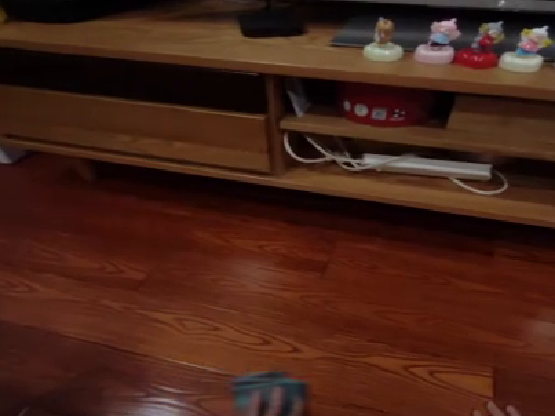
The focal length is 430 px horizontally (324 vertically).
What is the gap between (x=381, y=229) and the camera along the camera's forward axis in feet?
2.91

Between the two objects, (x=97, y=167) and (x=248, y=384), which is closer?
(x=248, y=384)

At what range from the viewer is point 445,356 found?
0.65 meters

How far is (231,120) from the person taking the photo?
701mm

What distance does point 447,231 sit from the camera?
0.87m

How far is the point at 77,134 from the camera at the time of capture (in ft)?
2.78

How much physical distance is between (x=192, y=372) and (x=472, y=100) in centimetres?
67.2

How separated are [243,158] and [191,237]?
27.2 centimetres

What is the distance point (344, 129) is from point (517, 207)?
33.1 cm

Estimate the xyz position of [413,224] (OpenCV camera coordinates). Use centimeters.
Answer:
(28.8, 4.6, 88.9)

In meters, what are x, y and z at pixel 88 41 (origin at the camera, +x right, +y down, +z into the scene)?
(-0.287, -0.339, 0.688)

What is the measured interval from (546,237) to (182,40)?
833 millimetres

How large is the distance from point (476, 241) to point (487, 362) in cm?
31.7

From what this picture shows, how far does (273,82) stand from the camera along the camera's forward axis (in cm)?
63.9

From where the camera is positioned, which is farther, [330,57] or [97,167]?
[97,167]

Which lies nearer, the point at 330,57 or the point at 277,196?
the point at 330,57

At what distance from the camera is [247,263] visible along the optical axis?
0.83 m

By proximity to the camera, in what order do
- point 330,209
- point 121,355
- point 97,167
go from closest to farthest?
point 121,355 → point 330,209 → point 97,167

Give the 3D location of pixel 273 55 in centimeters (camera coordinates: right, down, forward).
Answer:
(-0.5, -29.5, 62.5)

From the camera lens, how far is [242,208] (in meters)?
0.96

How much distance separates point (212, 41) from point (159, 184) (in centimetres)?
48.3

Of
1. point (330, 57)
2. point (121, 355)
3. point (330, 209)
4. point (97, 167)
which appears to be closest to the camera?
point (330, 57)

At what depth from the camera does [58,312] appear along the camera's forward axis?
769mm
